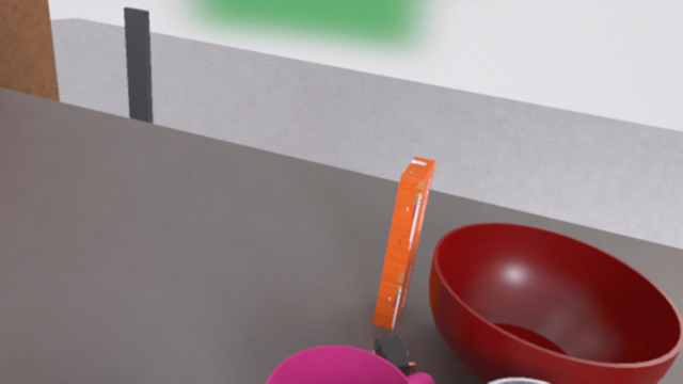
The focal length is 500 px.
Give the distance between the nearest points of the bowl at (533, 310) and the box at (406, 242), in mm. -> approx. 19 mm
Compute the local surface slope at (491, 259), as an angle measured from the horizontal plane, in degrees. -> approx. 73°
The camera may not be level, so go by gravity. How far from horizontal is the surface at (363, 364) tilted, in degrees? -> approx. 90°
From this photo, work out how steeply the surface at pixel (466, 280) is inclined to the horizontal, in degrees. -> approx. 59°
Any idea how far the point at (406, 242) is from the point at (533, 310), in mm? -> approx. 167 mm
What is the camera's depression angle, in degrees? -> approx. 24°
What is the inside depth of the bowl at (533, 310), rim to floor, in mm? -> approx. 87 mm
